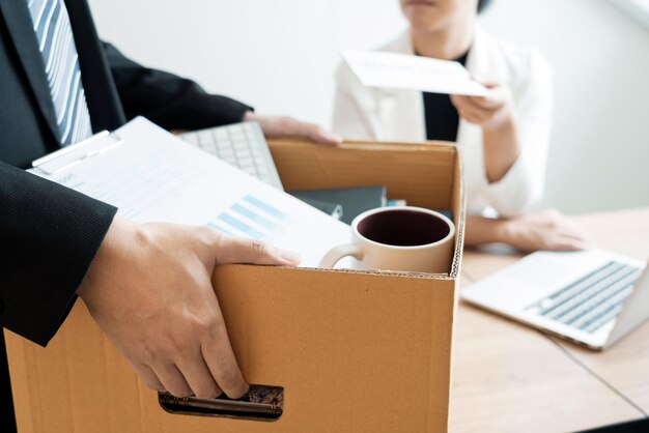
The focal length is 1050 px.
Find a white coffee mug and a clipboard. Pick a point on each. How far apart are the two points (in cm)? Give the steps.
White coffee mug: at (398, 240), depth ≈ 101.0 cm
Clipboard: at (188, 189), depth ≈ 100.4 cm
Difference across the image ≈ 20.7 cm
Depth difference = 101.0 − 100.4 = 0.6 cm
Distance = √(difference across the image² + depth difference²) = √(20.7² + 0.6²) = 20.7 cm
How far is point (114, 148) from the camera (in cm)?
102.6
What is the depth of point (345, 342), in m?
0.858
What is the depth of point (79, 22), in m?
1.137
